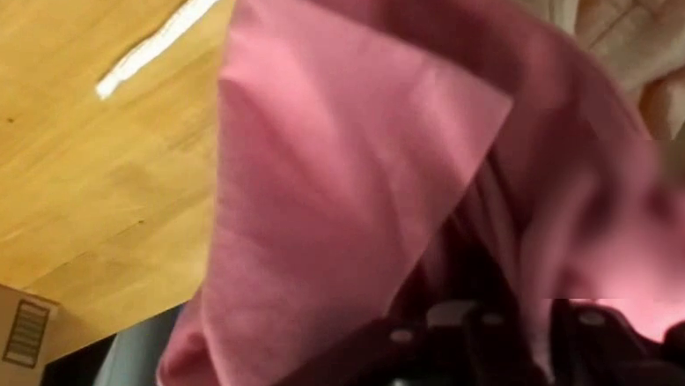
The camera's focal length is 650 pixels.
The point at (x=114, y=150) has a depth from the camera of 60.2 cm.
The 3D distance between the point at (x=312, y=203) and the point at (x=60, y=40) comes to 42.5 cm.
Along the camera's viewing axis, the point at (x=114, y=298) is 82.8 cm out.
The 3D distance between the point at (x=114, y=298) and the point at (x=187, y=256) comes to 14.7 cm.
